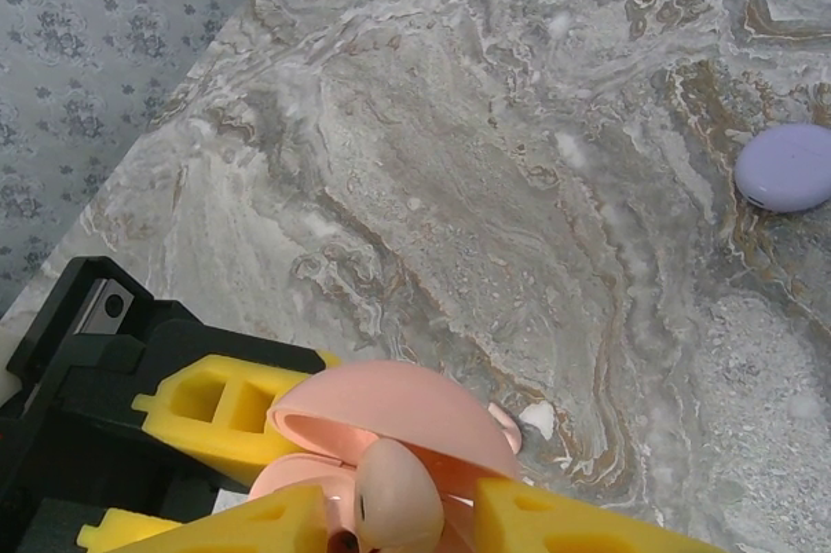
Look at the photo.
Question: Closer to the jaws, the lilac case at column 789, row 168 or is it the whitish-pink earbud at column 398, row 500?
Answer: The whitish-pink earbud

